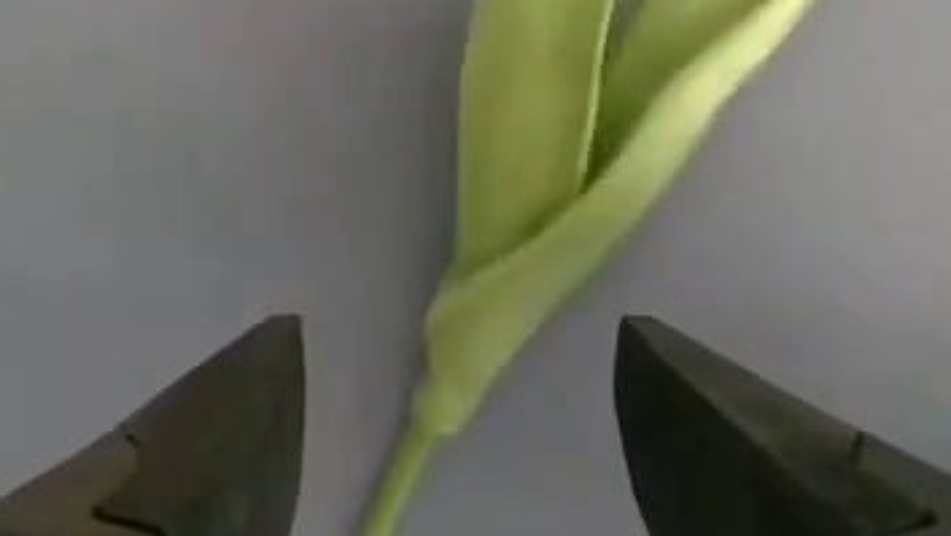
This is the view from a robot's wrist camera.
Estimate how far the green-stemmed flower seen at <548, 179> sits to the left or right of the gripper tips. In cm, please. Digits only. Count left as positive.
-1.3

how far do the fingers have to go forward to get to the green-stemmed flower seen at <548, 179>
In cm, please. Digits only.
2.0

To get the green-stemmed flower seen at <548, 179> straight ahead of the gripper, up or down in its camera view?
up

